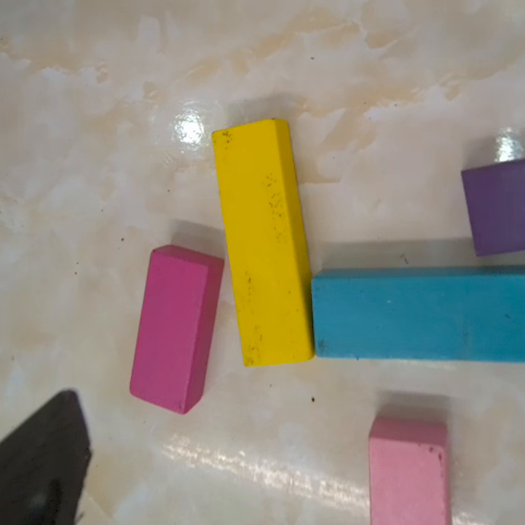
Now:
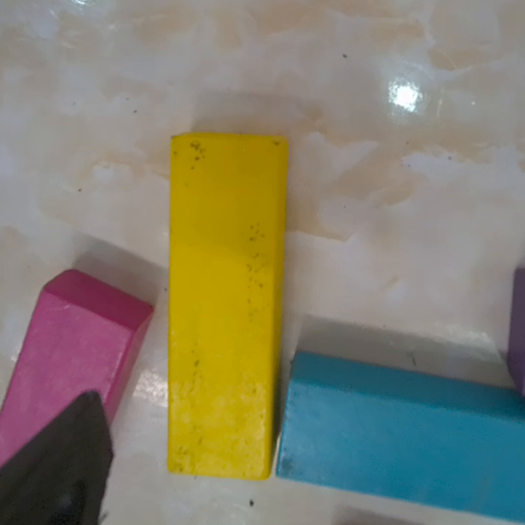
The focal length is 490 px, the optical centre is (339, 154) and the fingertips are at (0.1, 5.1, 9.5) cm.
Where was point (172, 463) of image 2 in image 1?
[246, 358]
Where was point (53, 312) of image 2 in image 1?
[158, 275]
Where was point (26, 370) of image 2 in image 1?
[146, 320]
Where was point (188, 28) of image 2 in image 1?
[216, 70]
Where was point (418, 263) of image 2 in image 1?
[392, 185]
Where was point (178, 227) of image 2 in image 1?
[223, 192]
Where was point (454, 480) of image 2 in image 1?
[445, 334]
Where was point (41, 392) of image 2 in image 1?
[157, 333]
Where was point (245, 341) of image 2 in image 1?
[278, 258]
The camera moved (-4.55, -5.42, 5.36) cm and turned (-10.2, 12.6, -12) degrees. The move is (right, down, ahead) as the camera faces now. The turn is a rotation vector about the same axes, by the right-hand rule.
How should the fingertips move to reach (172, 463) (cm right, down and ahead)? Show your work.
Same point in image 1: (246, 358)
Lens distortion: small
Corrected for the turn = (246, 358) rotated by (10.2, -12.6, 12) degrees = (103, 238)
Parallax in y = 238 - 463 = -225 px
Pixels from centre = 238 - 154 = 84 px
Depth = (focal length * move down - pixels from centre * move ahead) / parallax = (490 * (-5.42) - 84 * 5.36) / (-225) = (-2655.8 - 450.24) / (-225) = -3106.04 / (-225) = 13.8 cm
Right of the camera ~ -4.7 cm
Down from the camera ~ 8.1 cm
Offset = (right, down, depth) - fingertips = (-4.7, 8.1, 13.8) - (0.1, 5.1, 9.5) = (-4.8, 3.0, 4.3) cm
Between the fingers? no
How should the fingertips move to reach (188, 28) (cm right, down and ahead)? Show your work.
Same point in image 1: (216, 70)
Lens distortion: small
Corrected for the turn = (216, 70) rotated by (10.2, -12.6, 12) degrees = (116, -75)
Parallax in y = -75 - 28 = -103 px
Pixels from centre = -75 - 154 = -229 px
Depth = (focal length * move down - pixels from centre * move ahead) / parallax = (490 * (-5.42) - (-229) * 5.36) / (-103) = (-2655.8 - (-1227.44)) / (-103) = -1428.36 / (-103) = 13.9 cm
Right of the camera ~ -4.3 cm
Down from the camera ~ -3.3 cm
Offset = (right, down, depth) - fingertips = (-4.3, -3.3, 13.9) - (0.1, 5.1, 9.5) = (-4.4, -8.4, 4.4) cm
Between the fingers? no
